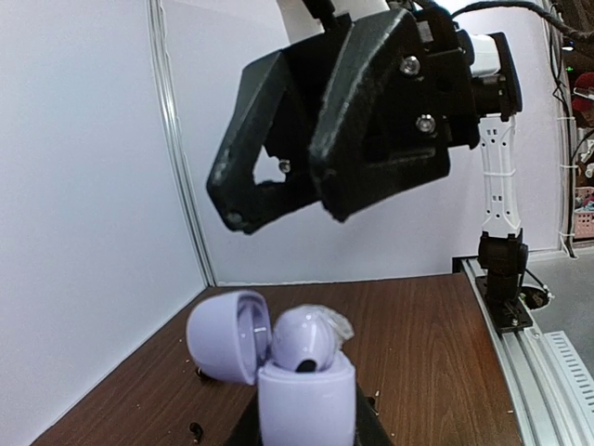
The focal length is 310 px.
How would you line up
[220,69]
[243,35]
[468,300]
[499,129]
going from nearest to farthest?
[499,129] → [468,300] → [243,35] → [220,69]

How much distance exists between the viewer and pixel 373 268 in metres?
0.78

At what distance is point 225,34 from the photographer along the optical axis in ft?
2.31

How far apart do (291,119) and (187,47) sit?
857 mm

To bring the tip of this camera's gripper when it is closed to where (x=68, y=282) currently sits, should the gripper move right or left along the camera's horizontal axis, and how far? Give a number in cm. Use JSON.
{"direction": "left", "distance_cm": 46.7}

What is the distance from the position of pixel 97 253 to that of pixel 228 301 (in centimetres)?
65.6

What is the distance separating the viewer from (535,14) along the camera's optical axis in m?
0.47

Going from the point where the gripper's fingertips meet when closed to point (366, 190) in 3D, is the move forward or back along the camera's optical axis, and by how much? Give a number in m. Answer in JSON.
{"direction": "back", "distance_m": 0.025}

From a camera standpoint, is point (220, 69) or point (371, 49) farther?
point (220, 69)

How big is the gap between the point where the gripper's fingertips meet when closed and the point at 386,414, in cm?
32.8

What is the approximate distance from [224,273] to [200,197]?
9.48 inches

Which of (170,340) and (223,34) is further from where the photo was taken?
(223,34)

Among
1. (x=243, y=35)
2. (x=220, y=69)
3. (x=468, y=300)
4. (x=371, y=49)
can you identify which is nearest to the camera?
(x=371, y=49)

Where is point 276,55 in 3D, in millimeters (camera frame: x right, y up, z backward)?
(-11, 69, -108)

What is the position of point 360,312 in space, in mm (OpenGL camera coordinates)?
(111, -160, -607)

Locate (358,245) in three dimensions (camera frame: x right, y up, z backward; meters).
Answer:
(0.135, -0.033, -0.777)

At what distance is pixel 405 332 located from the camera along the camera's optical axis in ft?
1.67

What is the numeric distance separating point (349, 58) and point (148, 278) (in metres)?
0.76

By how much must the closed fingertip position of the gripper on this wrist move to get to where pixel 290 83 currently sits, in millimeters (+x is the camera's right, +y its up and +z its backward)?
(-7, 112, -21)

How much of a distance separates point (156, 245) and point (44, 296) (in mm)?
342

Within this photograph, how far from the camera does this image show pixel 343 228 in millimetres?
777

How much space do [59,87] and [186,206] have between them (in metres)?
0.49

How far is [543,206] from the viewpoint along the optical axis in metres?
0.61

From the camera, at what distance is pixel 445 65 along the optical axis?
10.4cm

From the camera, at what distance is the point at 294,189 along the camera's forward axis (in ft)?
0.37

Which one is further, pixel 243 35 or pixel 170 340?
pixel 243 35

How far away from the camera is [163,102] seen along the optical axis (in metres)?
0.79
